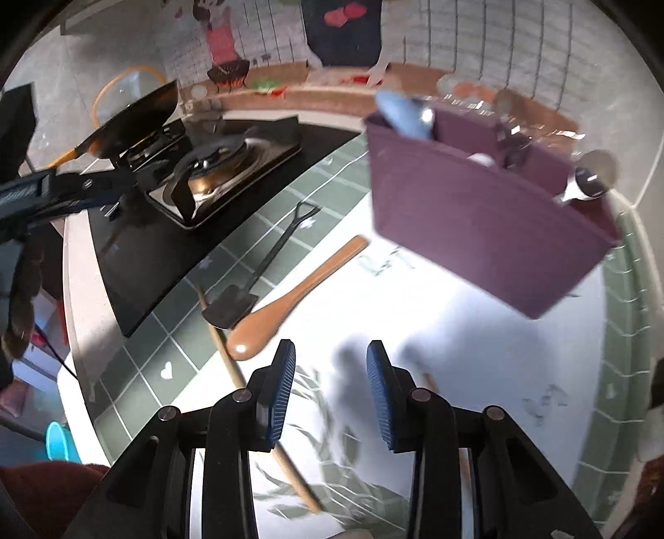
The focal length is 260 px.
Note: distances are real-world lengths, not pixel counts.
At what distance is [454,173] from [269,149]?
0.30 m

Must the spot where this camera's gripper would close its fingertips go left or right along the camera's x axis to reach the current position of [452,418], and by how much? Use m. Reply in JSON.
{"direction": "right", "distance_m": 0.035}

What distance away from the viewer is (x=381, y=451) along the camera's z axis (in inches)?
5.11

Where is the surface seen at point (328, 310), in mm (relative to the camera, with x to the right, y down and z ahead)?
(-2, 21, 190)

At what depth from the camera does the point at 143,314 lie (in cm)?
20.2

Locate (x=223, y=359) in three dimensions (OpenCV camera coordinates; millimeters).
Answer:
(-81, 59, 175)

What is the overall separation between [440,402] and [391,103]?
18.9 centimetres

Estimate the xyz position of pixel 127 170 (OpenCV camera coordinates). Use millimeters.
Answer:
(-141, -77, 122)

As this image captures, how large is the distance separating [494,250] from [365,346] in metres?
0.11

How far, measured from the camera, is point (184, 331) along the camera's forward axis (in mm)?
190

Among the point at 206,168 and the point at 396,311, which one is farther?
the point at 206,168

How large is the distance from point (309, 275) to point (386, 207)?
0.08 metres

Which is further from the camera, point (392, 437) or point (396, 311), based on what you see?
point (396, 311)

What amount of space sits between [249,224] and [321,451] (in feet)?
0.70

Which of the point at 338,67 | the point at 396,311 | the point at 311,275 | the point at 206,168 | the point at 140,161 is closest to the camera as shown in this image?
the point at 396,311

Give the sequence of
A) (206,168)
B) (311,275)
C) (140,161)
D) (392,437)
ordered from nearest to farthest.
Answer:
(392,437) → (311,275) → (206,168) → (140,161)

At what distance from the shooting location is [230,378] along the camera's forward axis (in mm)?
167

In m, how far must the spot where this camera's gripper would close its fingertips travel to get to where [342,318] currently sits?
0.06

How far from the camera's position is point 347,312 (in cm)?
18.7

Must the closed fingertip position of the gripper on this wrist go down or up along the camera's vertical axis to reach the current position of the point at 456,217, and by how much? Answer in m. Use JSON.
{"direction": "up", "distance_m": 0.080}

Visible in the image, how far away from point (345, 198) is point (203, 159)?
8.57 inches

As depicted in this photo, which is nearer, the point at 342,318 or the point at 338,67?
the point at 342,318

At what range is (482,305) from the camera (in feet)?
0.58

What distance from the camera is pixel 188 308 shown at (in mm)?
202

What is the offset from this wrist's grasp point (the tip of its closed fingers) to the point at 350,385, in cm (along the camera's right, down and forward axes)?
(1.1, 3.1, 2.7)

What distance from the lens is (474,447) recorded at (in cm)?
6.0

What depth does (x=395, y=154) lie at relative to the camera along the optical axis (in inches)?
5.76
